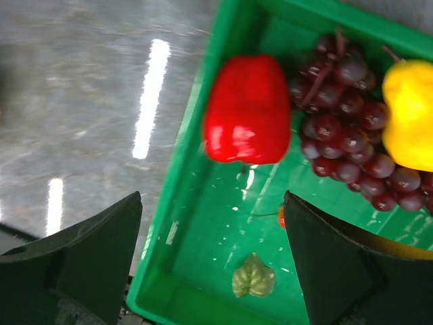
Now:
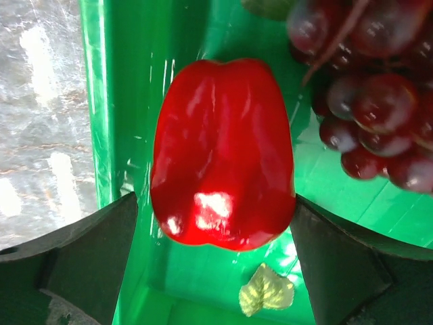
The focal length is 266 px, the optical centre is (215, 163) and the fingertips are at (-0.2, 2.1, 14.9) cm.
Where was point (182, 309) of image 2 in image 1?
[183, 291]
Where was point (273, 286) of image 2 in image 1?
[259, 274]
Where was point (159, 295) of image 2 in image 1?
[166, 277]
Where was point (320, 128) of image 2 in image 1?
[300, 145]
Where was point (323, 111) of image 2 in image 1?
[303, 137]
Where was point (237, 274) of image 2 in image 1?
[233, 261]
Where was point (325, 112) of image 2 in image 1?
[304, 137]
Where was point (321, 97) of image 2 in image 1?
[302, 129]
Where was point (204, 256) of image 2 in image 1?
[211, 241]
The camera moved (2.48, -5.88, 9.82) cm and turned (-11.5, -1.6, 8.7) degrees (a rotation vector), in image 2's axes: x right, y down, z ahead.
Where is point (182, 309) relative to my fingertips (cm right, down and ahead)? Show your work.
Match in image 1: (183, 291)
Lens distortion: small
Corrected for the turn = (183, 291) rotated by (11.5, 1.6, -8.7) degrees = (207, 233)
Shift in y = 233 - 309 = -76 px
Pixels from centre = 233 - 163 = 70 px
Depth = (focal length * move down - pixels from centre * move ahead) / shift = (266 * (-5.88) - 70 * 9.82) / (-76) = (-1564.08 - 687.4) / (-76) = -2251.48 / (-76) = 29.6 cm
Right of the camera: about -3.7 cm
Down from the camera: about 16.5 cm
From the fingertips = (right, down, depth) - fingertips = (-3.7, 16.5, 29.6) - (-0.2, 2.1, 14.9) = (-3.5, 14.4, 14.7) cm
Would the fingertips close on that exact spot? no
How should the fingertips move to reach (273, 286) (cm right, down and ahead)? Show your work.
Match in image 1: (259, 274)
Lens distortion: small
Corrected for the turn = (259, 274) rotated by (11.5, 1.6, -8.7) degrees = (275, 208)
Shift in y = 208 - 286 = -78 px
Pixels from centre = 208 - 163 = 45 px
Depth = (focal length * move down - pixels from centre * move ahead) / shift = (266 * (-5.88) - 45 * 9.82) / (-78) = (-1564.08 - 441.9) / (-78) = -2005.98 / (-78) = 25.7 cm
Right of the camera: about 5.7 cm
Down from the camera: about 12.0 cm
From the fingertips = (right, down, depth) - fingertips = (5.7, 12.0, 25.7) - (-0.2, 2.1, 14.9) = (5.9, 9.9, 10.8) cm
Would the fingertips close on that exact spot? no
